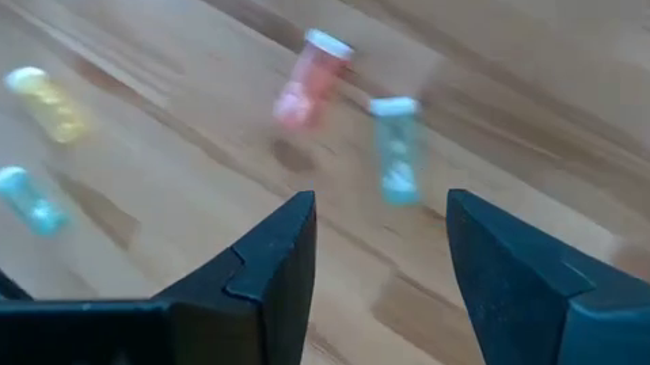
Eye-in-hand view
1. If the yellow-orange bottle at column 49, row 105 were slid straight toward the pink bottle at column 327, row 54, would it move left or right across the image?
Right.
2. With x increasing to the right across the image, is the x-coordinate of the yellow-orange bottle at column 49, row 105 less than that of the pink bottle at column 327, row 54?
Yes.
